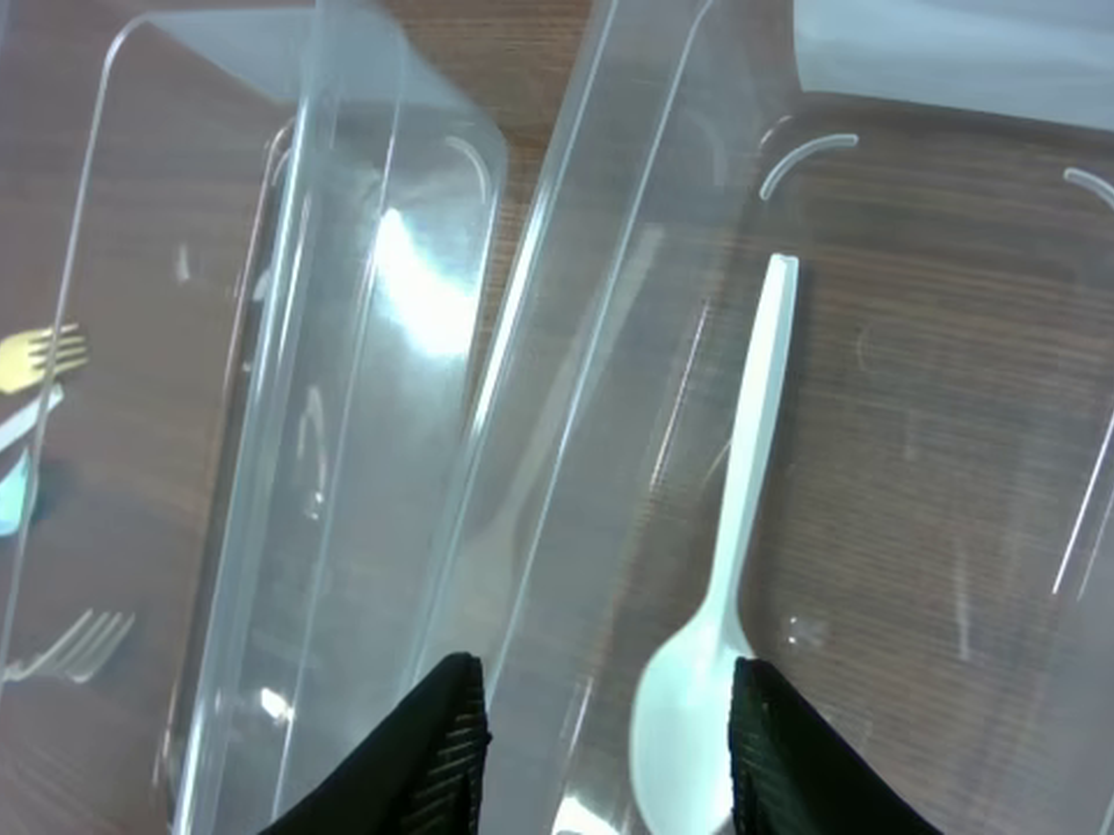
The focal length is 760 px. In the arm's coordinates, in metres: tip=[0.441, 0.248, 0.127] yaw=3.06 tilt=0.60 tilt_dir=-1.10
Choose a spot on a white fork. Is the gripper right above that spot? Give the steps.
White fork: at (84, 648)
Spot straight below the gripper: (761, 565)
Gap right in the image: about -0.286 m
Gap up in the image: about -0.050 m
Image right, in the arm's axes = (cos(yaw), sin(yaw)) = (cos(3.06), sin(3.06)) = (-0.997, 0.082)
Image up, in the arm's axes = (-sin(yaw), cos(yaw)) = (-0.082, -0.997)
Move = gap right * image right + gap up * image up = -0.286 * (-0.997, 0.082) + (-0.050) * (-0.082, -0.997) = (0.289, 0.026) m
Target = tip + move = (0.441, 0.248) + (0.289, 0.026) = (0.730, 0.274) m
Distance to move = sqrt(0.289^2 + 0.026^2) = 0.290 m
Lined up (within 0.02 m)? 0.290 >= 0.02, so no
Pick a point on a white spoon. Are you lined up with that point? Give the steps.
White spoon: at (683, 703)
Spot straight below the gripper: (761, 565)
Gap right in the image: about -0.024 m
Gap up in the image: about -0.043 m
Image right, in the arm's axes = (cos(yaw), sin(yaw)) = (cos(3.06), sin(3.06)) = (-0.997, 0.082)
Image up, in the arm's axes = (-sin(yaw), cos(yaw)) = (-0.082, -0.997)
Move = gap right * image right + gap up * image up = -0.024 * (-0.997, 0.082) + (-0.043) * (-0.082, -0.997) = (0.027, 0.041) m
Target = tip + move = (0.441, 0.248) + (0.027, 0.041) = (0.468, 0.289) m
Distance to move = sqrt(0.027^2 + 0.041^2) = 0.049 m
Lined up (within 0.02 m)? 0.049 >= 0.02, so no
